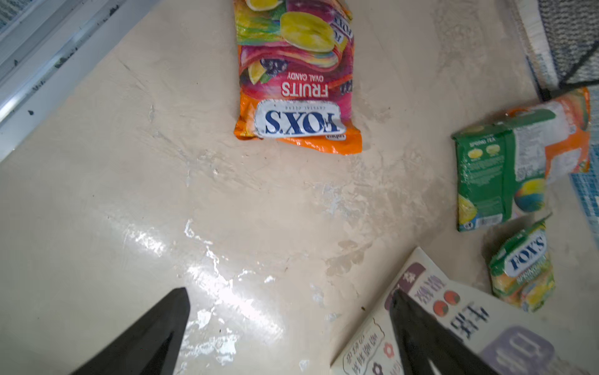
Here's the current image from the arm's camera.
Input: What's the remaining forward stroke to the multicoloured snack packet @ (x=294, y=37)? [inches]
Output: Approximately 6.6in.
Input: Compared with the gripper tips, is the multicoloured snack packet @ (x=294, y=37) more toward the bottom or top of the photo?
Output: Top.
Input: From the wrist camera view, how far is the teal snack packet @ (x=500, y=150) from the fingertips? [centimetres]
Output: Approximately 36.6cm.
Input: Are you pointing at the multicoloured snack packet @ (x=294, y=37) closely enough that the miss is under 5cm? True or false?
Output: False.
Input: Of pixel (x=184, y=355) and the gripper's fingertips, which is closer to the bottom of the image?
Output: Pixel (x=184, y=355).
